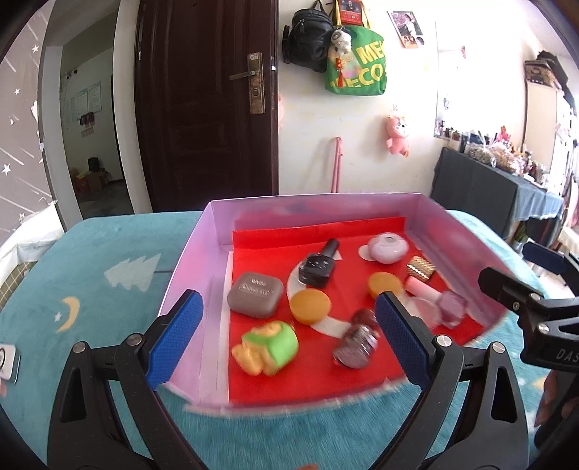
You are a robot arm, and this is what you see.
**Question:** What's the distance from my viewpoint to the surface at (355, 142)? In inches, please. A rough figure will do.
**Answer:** Maybe 45 in.

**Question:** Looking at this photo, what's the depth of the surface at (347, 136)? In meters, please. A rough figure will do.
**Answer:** Approximately 1.13 m.

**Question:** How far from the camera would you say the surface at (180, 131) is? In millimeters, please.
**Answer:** 892 mm or so.

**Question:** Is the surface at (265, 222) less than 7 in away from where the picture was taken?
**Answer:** no

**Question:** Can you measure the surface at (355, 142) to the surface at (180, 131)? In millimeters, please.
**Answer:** roughly 925 mm

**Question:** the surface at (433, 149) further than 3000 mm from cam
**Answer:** no

